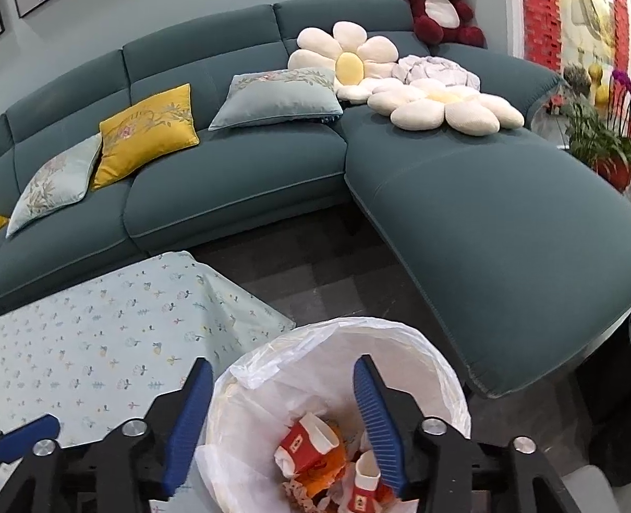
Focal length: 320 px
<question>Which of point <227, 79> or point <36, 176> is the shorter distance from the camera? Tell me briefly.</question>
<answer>Going with point <36, 176>.</answer>
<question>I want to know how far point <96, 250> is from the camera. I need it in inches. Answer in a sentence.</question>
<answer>The depth is 32.5 inches.</answer>
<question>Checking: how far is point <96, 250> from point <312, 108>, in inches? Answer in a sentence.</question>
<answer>My estimate is 31.3 inches.</answer>
